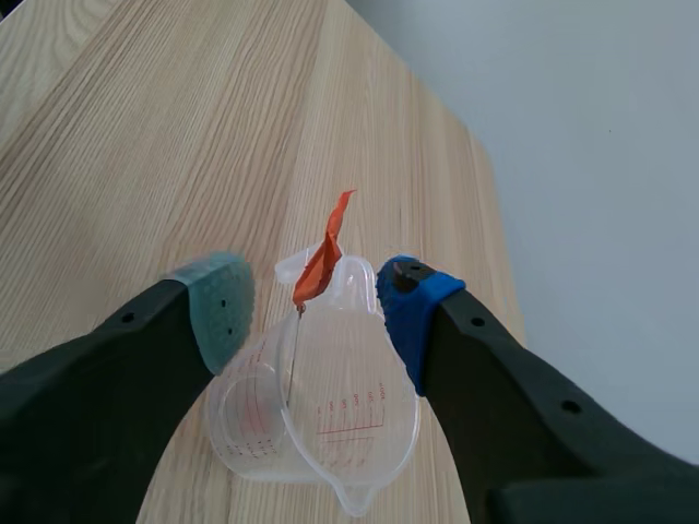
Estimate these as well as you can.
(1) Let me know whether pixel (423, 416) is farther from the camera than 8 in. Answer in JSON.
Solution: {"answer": true}
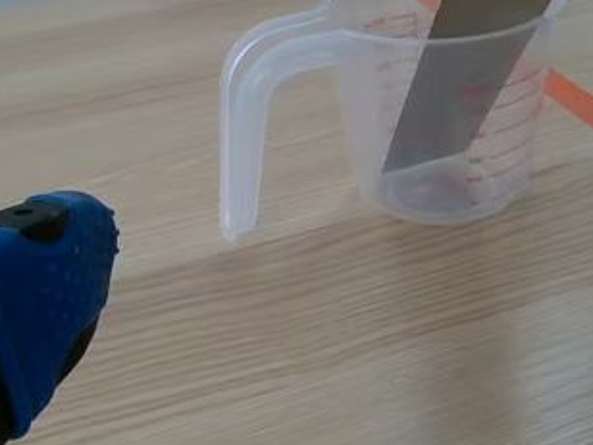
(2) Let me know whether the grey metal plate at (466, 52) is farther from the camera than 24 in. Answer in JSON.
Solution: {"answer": false}
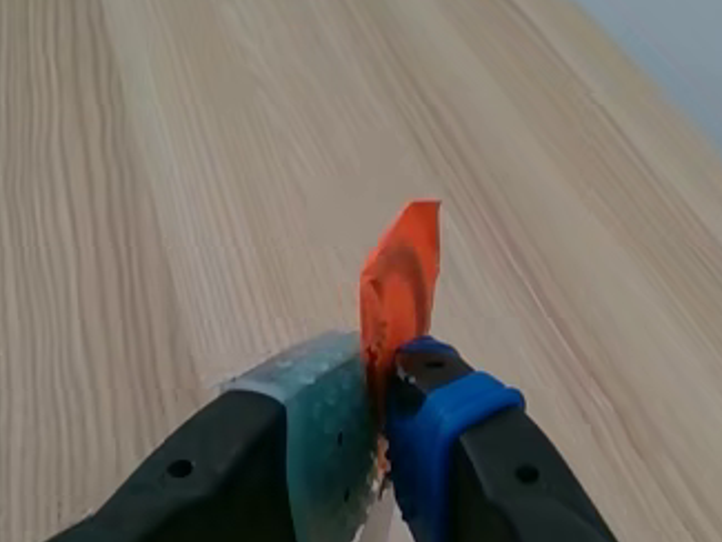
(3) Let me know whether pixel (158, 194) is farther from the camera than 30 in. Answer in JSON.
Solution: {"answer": false}
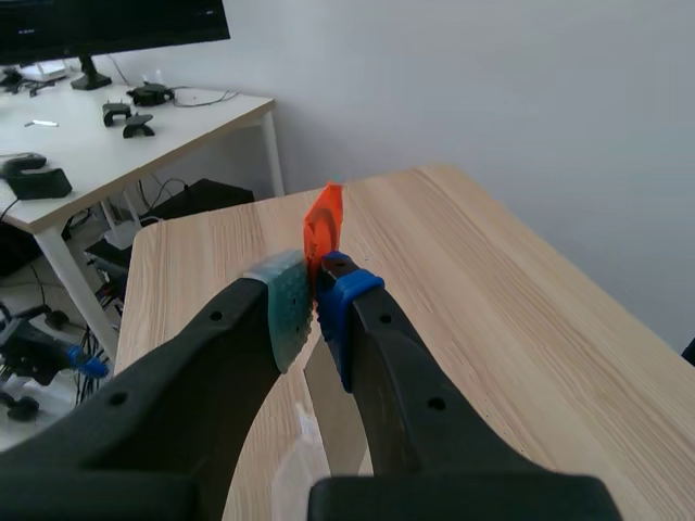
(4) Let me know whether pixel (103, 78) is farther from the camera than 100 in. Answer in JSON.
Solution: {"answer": false}
